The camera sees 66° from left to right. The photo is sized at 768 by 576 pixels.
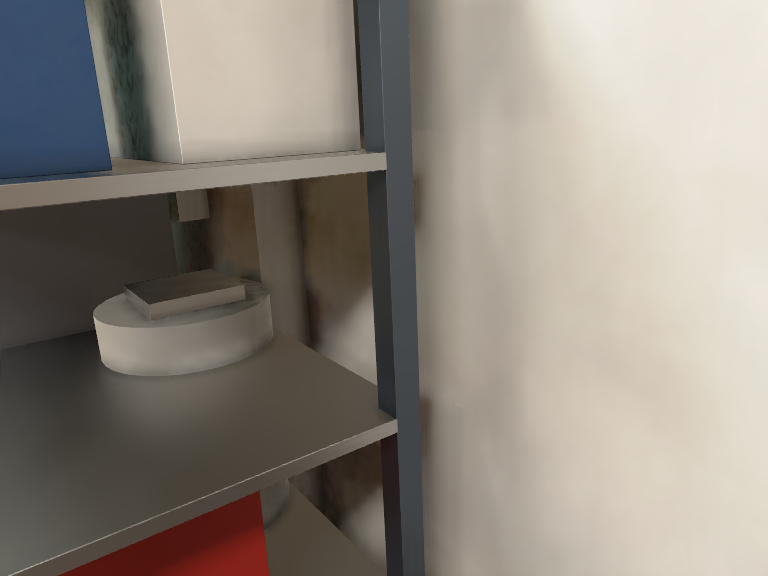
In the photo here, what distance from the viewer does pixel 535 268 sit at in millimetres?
1041

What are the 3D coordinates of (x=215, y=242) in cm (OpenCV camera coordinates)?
(-54.7, -14.8, 191.9)

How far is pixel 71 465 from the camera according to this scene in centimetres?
102.6

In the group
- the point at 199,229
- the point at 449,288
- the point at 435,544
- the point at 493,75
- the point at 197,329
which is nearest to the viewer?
the point at 493,75

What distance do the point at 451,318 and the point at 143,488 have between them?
2.173 ft

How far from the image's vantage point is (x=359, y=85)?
135.4 cm

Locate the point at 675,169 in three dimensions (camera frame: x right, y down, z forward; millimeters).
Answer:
(398, -162, 808)

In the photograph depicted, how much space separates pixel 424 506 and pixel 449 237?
0.708 metres

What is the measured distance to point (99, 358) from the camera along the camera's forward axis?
1504 millimetres

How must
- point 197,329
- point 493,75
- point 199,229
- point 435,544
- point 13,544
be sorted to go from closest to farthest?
point 13,544, point 493,75, point 197,329, point 435,544, point 199,229

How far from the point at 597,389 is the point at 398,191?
474 millimetres

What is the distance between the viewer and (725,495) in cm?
84.2

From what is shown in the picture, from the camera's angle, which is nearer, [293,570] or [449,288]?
[449,288]

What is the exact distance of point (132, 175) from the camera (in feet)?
2.520

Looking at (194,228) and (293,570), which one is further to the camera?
(194,228)

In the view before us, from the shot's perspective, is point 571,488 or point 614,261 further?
point 571,488

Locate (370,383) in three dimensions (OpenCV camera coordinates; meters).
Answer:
(-0.029, 0.208, 1.291)

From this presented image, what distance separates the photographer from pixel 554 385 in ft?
3.475

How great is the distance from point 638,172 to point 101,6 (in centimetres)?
98.6

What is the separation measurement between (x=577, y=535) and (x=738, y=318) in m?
0.527

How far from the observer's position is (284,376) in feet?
4.419

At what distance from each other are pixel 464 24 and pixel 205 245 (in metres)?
1.248

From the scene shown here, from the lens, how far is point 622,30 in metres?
0.829
